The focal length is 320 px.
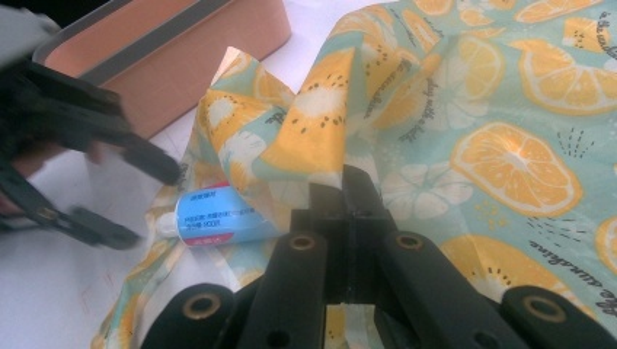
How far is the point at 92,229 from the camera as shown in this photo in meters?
0.177

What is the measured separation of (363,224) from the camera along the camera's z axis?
79 millimetres

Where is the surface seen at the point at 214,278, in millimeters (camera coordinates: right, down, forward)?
(-63, 71, 214)

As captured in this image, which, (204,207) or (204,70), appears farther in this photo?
(204,70)

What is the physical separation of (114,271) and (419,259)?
256 millimetres

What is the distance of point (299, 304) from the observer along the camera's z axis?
54mm

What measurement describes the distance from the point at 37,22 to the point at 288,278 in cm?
17.1

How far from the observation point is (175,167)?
9.12 inches

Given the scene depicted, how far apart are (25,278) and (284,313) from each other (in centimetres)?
33.0

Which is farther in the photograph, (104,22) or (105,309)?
(104,22)

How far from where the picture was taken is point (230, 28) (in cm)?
31.7

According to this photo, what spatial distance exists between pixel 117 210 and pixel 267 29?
9.30 inches

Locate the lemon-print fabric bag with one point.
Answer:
(510, 109)

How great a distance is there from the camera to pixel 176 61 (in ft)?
1.004

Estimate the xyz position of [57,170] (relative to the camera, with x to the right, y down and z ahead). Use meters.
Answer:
(-0.285, -0.004, 0.357)

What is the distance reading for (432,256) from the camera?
0.066 metres

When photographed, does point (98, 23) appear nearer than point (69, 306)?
No

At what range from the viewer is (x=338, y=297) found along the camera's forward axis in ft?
0.261
